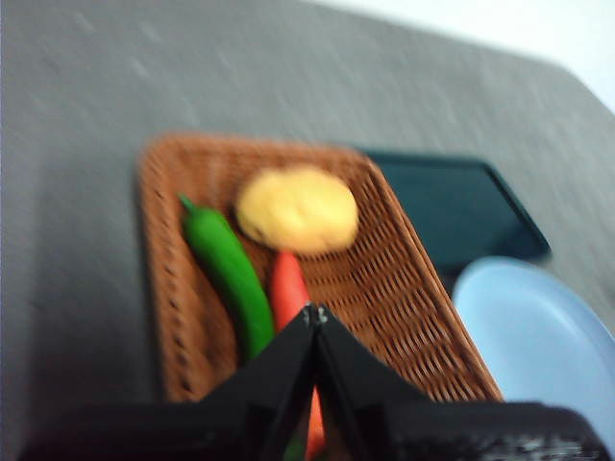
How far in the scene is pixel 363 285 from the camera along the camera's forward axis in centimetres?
34.6

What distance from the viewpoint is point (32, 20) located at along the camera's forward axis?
16.32 inches

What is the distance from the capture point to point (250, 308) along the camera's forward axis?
27.0 centimetres

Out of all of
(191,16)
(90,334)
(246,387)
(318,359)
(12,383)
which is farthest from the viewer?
(191,16)

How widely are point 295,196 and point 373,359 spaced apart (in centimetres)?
21.4

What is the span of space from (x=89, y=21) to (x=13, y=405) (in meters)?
0.382

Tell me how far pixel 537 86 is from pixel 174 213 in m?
0.833

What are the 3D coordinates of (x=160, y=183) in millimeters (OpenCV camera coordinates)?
(-96, -30, 274)

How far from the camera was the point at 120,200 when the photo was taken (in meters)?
0.331

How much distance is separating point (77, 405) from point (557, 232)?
53.9 centimetres

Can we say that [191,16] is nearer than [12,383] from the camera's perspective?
No

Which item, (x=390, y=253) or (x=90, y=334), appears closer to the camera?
(x=90, y=334)

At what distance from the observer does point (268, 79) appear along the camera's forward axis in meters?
0.507

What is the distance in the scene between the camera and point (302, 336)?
0.106 m

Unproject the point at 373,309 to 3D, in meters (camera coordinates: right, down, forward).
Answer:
(0.045, 0.060, 0.334)

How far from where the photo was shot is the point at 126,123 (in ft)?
1.246

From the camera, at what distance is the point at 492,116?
0.690m
